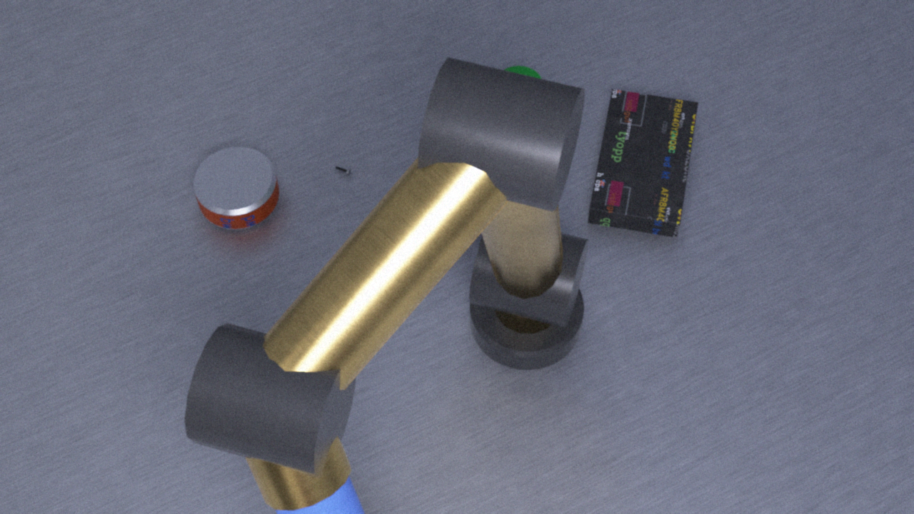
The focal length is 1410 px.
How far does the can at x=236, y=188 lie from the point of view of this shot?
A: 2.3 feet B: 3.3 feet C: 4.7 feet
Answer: C
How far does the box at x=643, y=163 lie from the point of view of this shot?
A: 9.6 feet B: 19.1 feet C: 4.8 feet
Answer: C
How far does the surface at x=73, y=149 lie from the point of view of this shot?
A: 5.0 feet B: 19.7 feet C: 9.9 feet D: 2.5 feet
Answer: A
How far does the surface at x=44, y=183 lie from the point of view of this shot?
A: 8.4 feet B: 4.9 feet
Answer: B
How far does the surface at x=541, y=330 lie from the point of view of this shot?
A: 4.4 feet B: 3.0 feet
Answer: A
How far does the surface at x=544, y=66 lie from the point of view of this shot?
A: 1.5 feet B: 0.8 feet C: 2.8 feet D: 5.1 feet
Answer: D
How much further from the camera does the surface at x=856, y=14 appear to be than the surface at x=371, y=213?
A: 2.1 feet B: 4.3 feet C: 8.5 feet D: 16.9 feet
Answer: A
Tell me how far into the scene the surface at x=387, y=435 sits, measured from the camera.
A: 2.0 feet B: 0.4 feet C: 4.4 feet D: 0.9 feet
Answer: C
